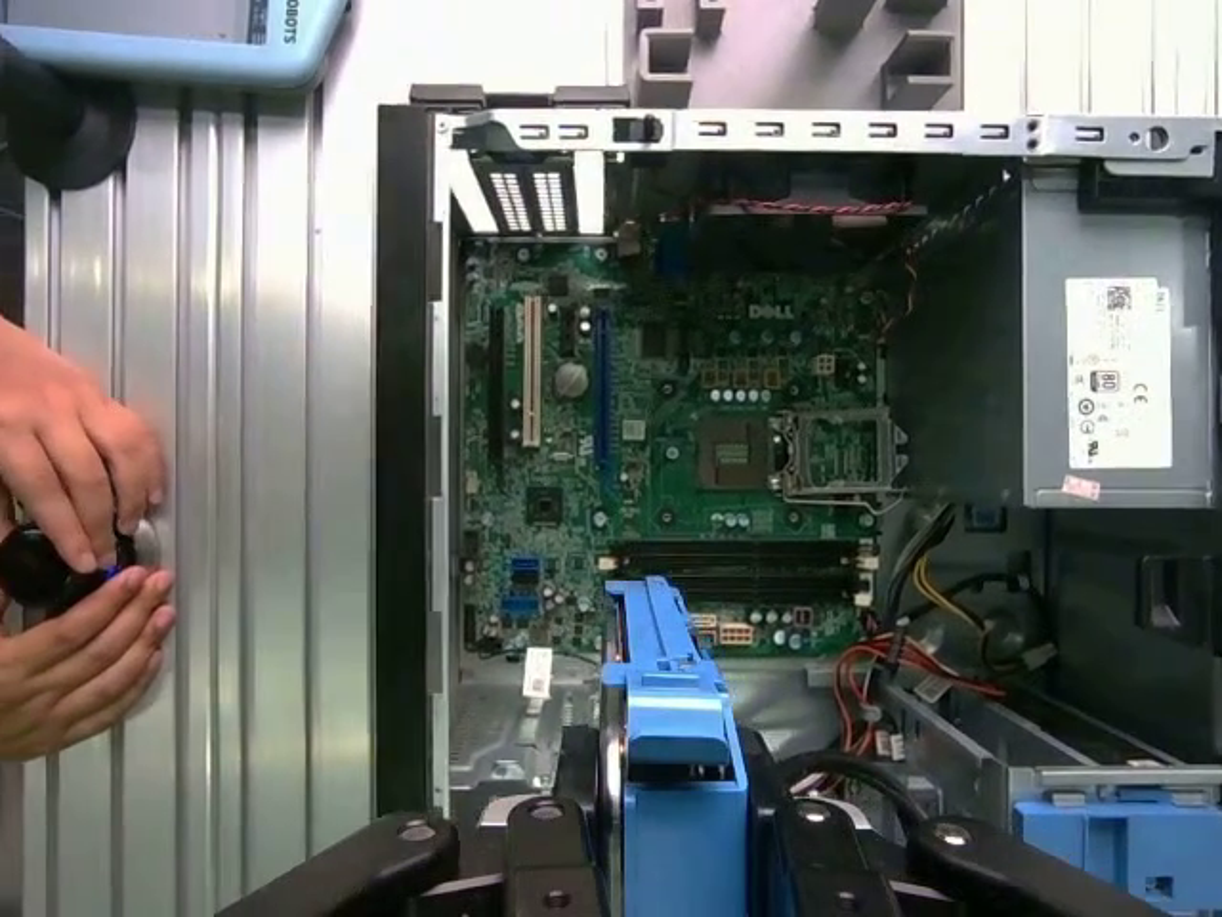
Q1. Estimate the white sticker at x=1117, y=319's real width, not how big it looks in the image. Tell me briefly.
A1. Maybe 4.1cm.

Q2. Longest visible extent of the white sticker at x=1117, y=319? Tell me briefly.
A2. Maybe 7.7cm.

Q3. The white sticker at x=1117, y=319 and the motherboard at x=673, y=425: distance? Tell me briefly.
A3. 22.5cm

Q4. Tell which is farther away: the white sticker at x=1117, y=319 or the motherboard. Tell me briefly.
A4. Farther: the motherboard

